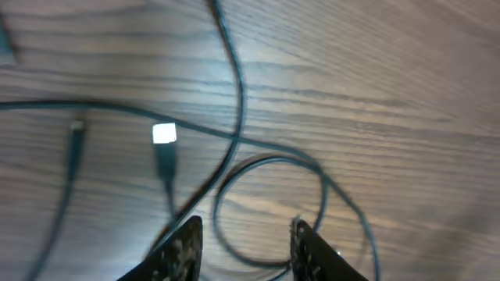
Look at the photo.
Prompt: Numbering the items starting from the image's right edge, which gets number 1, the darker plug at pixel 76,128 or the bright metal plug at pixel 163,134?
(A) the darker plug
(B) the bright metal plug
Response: B

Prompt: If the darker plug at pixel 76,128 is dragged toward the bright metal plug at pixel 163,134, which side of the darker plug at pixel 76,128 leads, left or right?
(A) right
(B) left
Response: A

